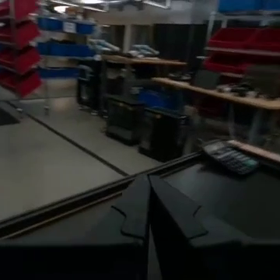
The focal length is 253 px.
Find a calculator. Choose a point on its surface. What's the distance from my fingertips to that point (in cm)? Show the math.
Where the fingertips would meet: at (147, 186), depth ≈ 11.0 cm
Calculator: at (229, 156), depth ≈ 74.7 cm
Forward = object depth - fingertip depth = 74.7 - 11.0 = 63.7 cm
Right of the fingertips ≈ 30.3 cm
Down from the fingertips ≈ 2.4 cm
Total distance = √(forward² + right² + down²) = √(63.7² + 30.3² + 2.4²) = 70.6 cm
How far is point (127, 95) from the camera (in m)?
3.480
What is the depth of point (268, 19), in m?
3.247
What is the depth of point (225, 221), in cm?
49.9
